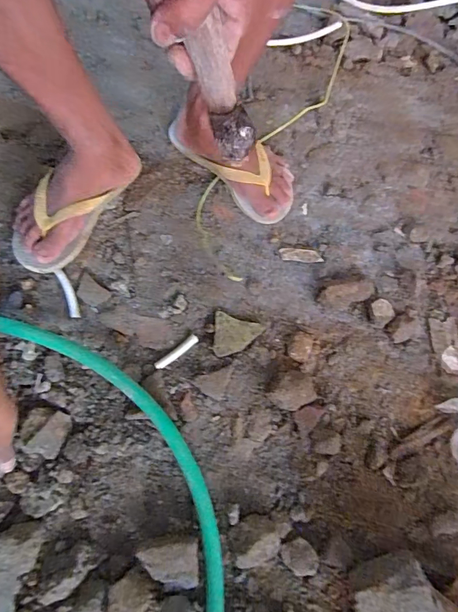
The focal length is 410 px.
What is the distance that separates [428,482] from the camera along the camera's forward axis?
0.510m

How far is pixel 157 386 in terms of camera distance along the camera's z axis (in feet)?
1.703

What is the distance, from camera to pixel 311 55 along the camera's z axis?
2.516 ft

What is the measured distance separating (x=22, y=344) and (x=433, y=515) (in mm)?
545

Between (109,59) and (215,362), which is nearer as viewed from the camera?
(215,362)

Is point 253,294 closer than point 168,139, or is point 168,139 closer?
point 253,294

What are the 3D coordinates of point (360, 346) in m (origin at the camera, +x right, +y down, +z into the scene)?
(0.181, 0.056, 0.569)

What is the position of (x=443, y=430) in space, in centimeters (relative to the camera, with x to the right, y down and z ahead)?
(27.6, 16.0, 53.5)

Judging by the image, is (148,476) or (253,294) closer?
(148,476)

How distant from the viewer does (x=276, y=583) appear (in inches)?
18.11

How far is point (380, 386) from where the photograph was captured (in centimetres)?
55.3

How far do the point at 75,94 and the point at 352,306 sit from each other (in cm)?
44.9

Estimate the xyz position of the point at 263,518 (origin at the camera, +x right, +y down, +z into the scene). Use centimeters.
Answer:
(3.9, 24.2, 47.1)

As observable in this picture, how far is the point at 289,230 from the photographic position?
62.6 cm

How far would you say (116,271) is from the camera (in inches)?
22.33

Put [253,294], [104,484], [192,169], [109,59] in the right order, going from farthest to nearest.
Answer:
[109,59] > [192,169] > [253,294] > [104,484]

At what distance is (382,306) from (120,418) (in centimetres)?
38.4

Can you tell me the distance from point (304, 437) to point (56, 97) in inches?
19.63

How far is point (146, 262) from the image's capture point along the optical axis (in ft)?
1.893

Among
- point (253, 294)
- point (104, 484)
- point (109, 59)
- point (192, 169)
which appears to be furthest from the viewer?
point (109, 59)

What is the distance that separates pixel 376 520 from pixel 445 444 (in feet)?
0.439

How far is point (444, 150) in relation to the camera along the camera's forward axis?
2.274ft

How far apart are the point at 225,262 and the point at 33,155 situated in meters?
0.357
